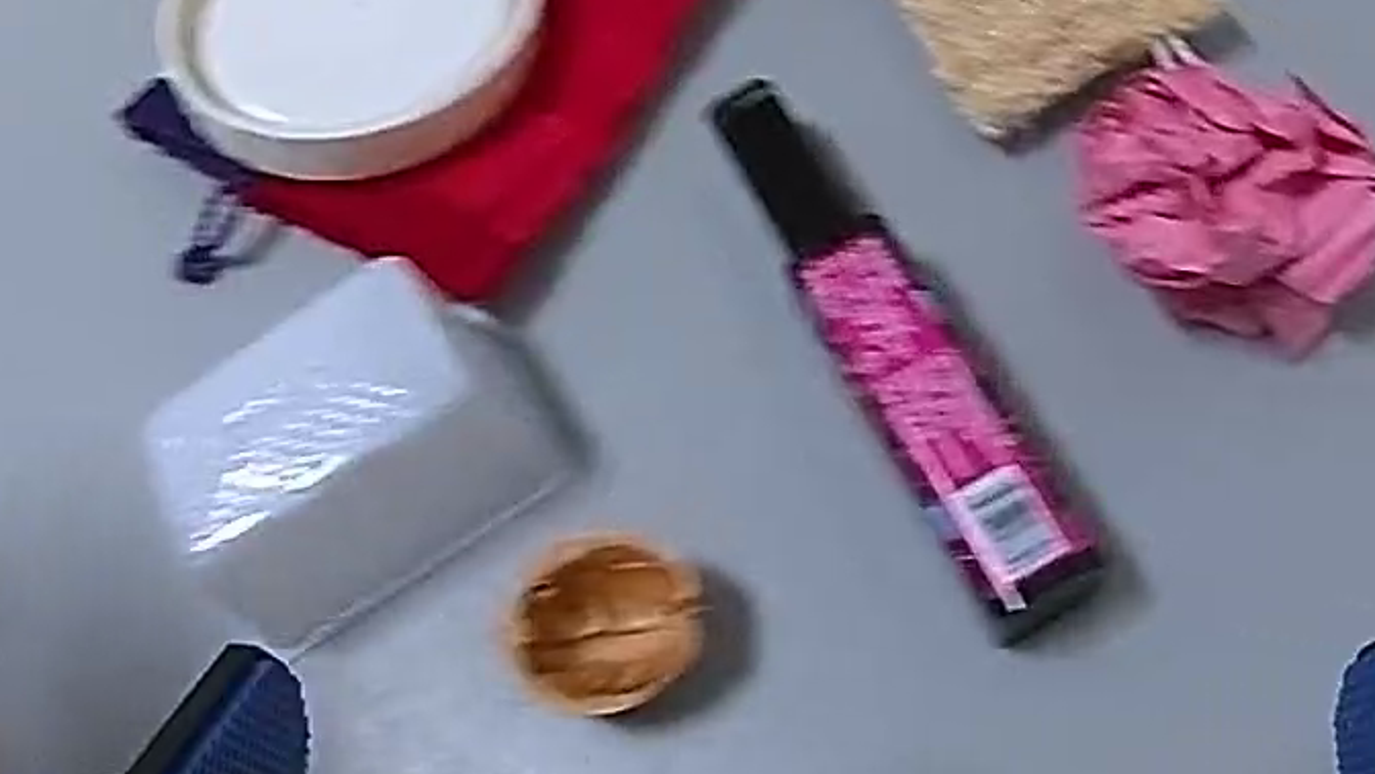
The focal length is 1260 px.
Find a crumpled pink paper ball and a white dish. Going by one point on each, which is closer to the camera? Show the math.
Crumpled pink paper ball: at (1245, 203), depth ≈ 22.8 cm
White dish: at (355, 25), depth ≈ 28.9 cm
Depths: 22.8 < 28.9
Closer to the camera: crumpled pink paper ball
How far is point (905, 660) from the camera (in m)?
0.221
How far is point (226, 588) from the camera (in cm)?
21.8
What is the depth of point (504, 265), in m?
0.266
